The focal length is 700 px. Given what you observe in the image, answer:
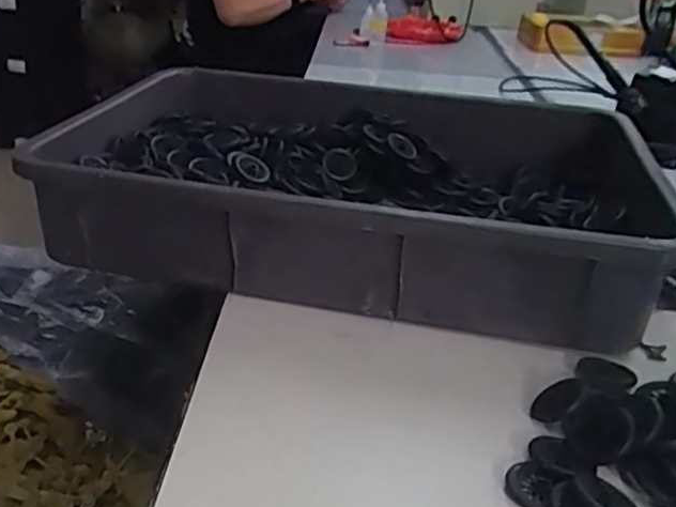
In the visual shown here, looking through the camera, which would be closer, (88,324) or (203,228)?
(203,228)

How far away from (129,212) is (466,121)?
0.391m

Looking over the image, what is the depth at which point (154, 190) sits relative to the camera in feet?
1.686

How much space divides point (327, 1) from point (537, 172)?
137.4cm

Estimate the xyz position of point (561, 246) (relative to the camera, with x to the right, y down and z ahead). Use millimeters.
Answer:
(144, -4, 470)

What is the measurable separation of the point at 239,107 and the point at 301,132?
0.267 ft

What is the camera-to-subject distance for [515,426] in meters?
0.449

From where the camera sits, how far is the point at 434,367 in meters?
0.498

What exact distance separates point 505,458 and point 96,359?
0.532 m

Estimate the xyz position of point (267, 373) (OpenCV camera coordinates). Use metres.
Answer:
(-0.048, 0.082, 0.476)

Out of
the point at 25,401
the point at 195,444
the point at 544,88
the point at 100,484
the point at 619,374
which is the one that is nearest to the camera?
the point at 195,444

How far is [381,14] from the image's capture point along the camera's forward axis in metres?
1.593

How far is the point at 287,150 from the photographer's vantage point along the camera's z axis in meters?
0.703

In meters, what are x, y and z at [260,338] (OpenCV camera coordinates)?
(-0.056, 0.062, 0.507)

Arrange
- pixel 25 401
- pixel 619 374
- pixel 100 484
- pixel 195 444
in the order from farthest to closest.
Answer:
pixel 25 401
pixel 100 484
pixel 619 374
pixel 195 444

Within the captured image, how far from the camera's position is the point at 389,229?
0.485 meters

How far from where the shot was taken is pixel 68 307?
756 millimetres

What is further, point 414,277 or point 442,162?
point 442,162

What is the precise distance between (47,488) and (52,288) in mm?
212

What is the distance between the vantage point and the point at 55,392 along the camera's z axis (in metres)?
0.827

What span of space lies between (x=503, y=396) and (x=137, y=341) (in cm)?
44.3

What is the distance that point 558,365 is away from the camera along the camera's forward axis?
1.707 ft

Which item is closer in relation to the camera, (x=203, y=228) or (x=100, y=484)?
(x=203, y=228)
